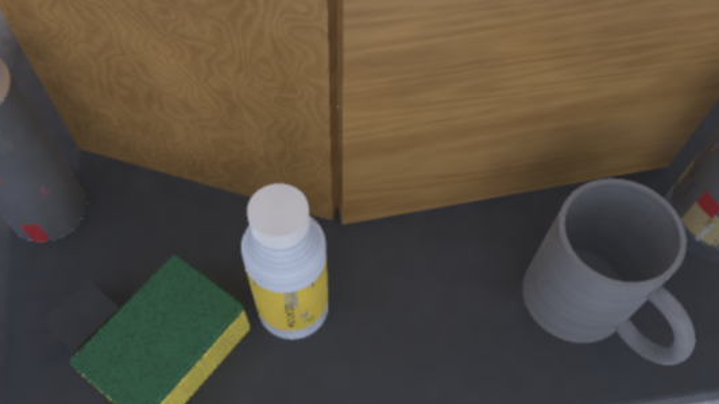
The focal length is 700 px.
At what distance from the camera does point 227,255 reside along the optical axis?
1.516ft

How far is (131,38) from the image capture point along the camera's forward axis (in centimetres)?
37.6

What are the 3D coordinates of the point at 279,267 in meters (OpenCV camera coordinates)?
(-0.041, 0.034, 0.353)

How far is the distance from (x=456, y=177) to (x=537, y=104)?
0.073 m

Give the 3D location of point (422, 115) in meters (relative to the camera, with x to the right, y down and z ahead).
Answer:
(0.034, -0.047, 0.388)

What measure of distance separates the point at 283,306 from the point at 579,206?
0.181m

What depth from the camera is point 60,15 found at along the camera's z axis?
1.240 ft

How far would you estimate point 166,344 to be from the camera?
1.278ft

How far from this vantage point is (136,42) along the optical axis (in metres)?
0.377

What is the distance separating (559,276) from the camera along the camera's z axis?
1.289ft

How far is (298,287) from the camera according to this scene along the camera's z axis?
36.8 centimetres

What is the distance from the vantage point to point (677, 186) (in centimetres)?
47.0
